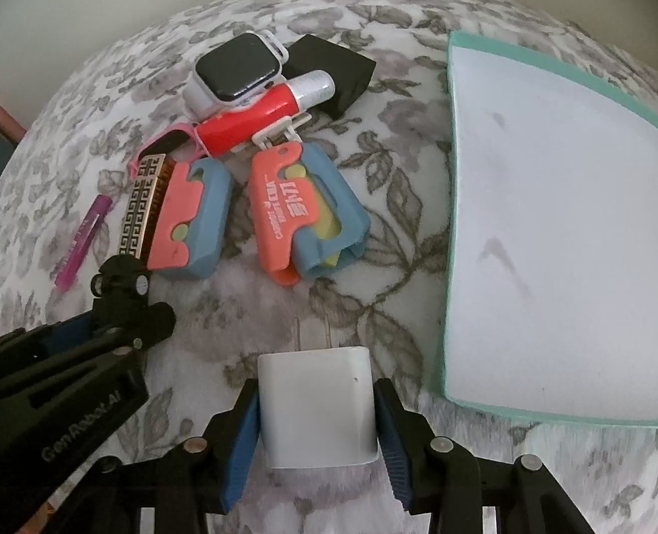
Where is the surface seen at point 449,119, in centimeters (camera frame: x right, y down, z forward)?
(7.4, -9.3, 16.6)

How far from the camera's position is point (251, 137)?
144mm

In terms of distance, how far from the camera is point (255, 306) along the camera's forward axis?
0.142m

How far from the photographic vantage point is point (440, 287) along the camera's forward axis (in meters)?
0.130

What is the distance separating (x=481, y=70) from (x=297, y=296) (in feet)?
0.676

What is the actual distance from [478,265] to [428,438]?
82 mm

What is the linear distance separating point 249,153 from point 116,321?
0.123 meters

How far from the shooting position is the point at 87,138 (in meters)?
0.254

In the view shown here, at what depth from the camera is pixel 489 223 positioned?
13.4 cm

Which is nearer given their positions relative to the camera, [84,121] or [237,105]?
[237,105]

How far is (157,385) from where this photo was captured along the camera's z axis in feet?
0.444

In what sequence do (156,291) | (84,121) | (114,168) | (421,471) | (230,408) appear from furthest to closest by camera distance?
1. (84,121)
2. (114,168)
3. (156,291)
4. (230,408)
5. (421,471)

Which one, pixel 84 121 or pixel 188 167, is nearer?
pixel 188 167

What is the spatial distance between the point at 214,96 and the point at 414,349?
0.147 metres

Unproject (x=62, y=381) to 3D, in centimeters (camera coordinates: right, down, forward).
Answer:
(-7.5, 2.9, 5.9)

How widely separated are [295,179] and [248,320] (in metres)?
0.069

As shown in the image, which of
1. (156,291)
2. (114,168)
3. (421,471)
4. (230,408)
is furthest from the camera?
(114,168)

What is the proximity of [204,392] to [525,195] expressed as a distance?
190 millimetres

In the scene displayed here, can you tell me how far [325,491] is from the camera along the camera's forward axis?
0.345 feet

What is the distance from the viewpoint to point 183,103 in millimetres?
224

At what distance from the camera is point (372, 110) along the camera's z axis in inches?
6.97

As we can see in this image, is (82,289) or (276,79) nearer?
(276,79)

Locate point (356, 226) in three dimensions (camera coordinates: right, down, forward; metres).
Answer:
(0.011, -0.017, 0.128)
